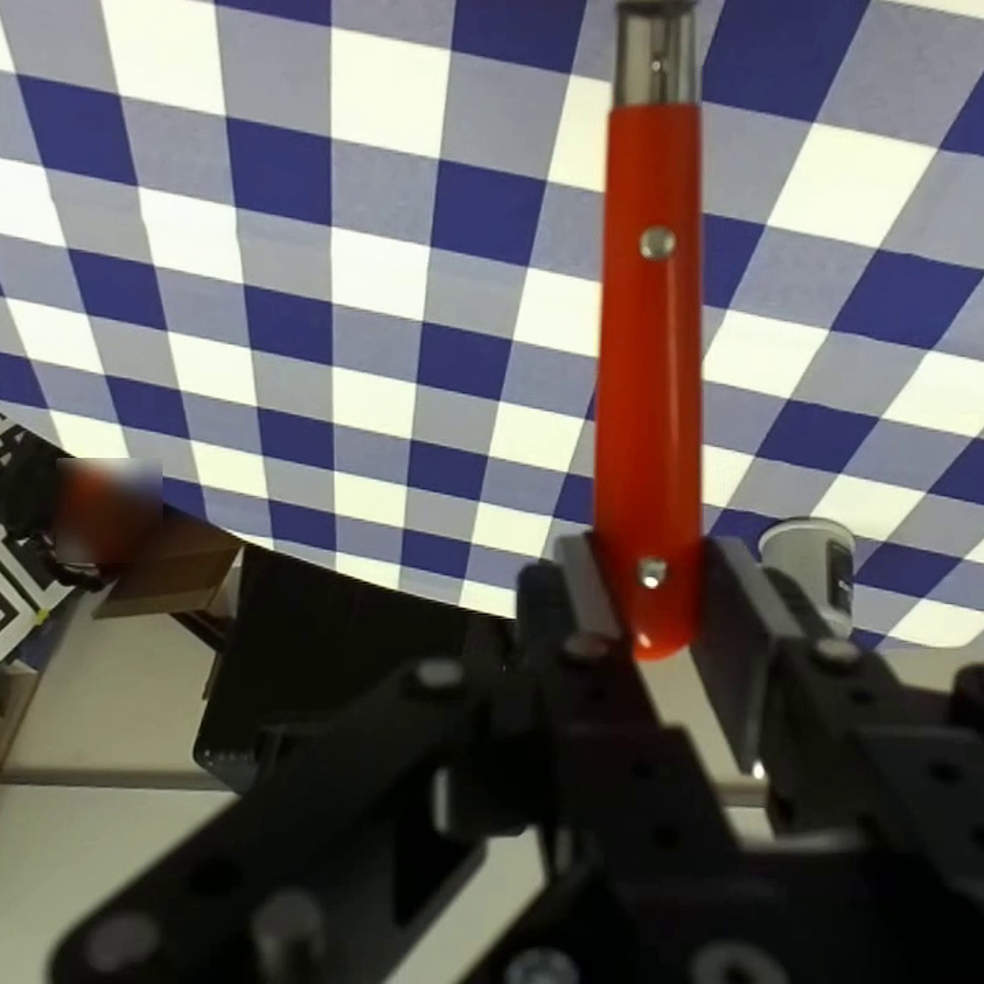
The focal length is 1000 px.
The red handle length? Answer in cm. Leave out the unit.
8.7
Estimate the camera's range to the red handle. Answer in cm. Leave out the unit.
15.8
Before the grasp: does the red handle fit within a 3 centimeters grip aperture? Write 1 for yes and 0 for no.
1
